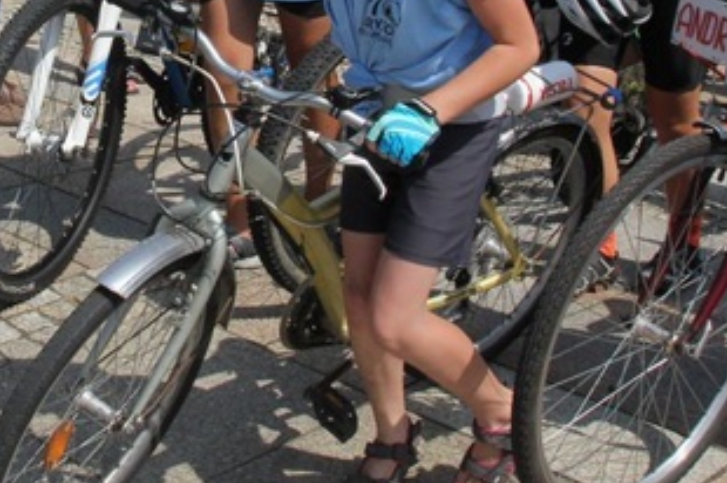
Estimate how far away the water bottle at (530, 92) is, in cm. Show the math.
Opposite edges: (492, 105), (578, 73)
Actual size ≈ 21.1 cm
Size in pixels = sqrt((578 - 492)^2 + (105 - 73)^2) = 92 px
Focal length ≈ 1520 px
Depth = focal length * actual size / size in pixels = 1520 * 21.1 / 92 = 348.6 cm
